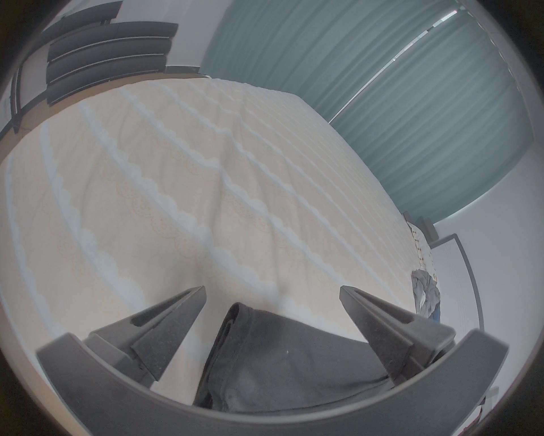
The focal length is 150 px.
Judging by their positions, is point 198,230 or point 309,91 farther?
point 309,91

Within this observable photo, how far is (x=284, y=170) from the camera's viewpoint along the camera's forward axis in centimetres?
26.0

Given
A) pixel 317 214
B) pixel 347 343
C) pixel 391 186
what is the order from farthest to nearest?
pixel 391 186, pixel 317 214, pixel 347 343

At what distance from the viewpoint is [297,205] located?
0.760 ft

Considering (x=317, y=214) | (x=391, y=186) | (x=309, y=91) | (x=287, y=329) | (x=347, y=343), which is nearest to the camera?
(x=287, y=329)

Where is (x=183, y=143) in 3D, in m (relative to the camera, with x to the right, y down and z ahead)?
(-0.120, -0.102, 0.170)

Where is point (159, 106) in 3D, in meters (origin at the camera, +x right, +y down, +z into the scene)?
(-0.185, -0.185, 0.169)

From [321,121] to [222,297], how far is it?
1.01m

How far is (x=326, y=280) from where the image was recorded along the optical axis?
0.636 ft

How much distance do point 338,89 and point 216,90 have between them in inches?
50.02

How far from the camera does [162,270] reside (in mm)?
98

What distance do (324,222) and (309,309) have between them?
14.9 centimetres

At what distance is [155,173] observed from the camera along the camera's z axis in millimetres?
131

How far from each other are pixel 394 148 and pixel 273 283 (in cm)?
165.0

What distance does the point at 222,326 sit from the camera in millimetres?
101

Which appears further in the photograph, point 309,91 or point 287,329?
point 309,91

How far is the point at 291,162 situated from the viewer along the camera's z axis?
290mm

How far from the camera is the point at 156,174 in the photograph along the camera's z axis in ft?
0.43

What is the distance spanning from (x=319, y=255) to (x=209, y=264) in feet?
0.50

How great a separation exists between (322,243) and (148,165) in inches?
10.13

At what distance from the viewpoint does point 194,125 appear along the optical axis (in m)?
0.20

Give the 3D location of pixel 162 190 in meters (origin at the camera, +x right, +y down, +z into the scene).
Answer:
(-0.110, -0.028, 0.128)

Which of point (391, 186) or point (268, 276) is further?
point (391, 186)
